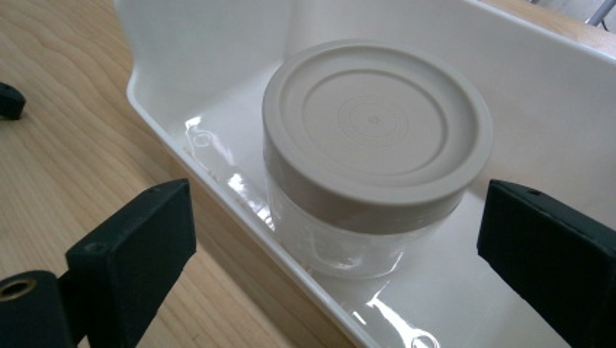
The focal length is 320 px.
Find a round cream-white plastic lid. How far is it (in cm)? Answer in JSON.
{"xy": [377, 122], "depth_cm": 11.2}
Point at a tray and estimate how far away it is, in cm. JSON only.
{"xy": [212, 47], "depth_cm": 20.3}
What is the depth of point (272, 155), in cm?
10.4
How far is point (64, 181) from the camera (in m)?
0.19
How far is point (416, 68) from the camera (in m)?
0.12
